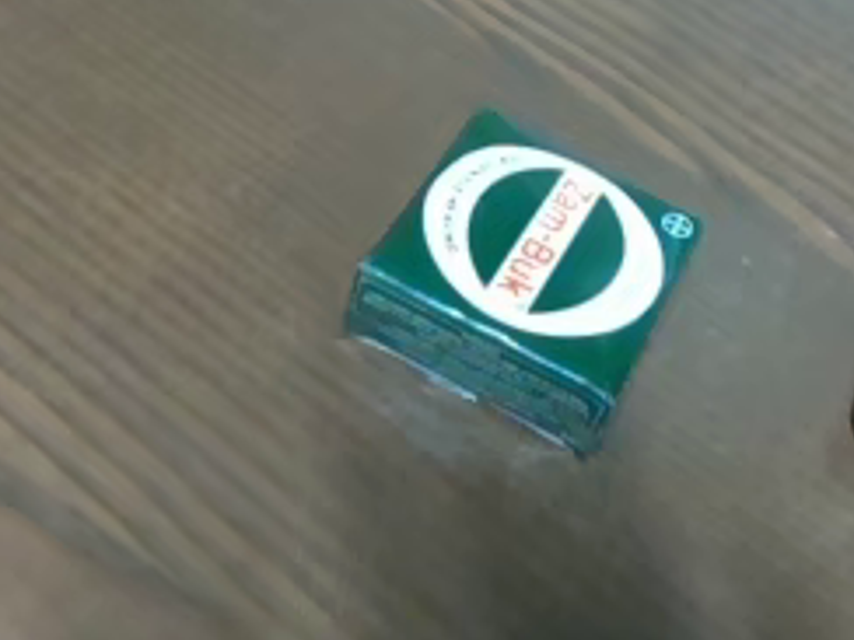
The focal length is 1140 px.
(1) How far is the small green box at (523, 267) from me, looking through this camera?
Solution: Approximately 25.1 cm.
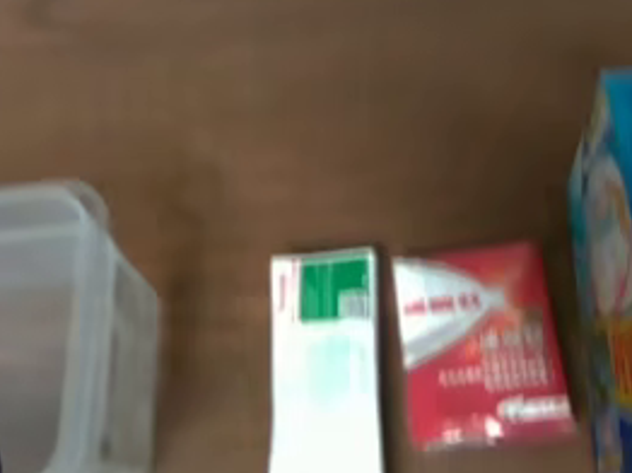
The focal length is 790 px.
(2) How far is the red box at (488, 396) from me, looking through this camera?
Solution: Approximately 33.3 cm.
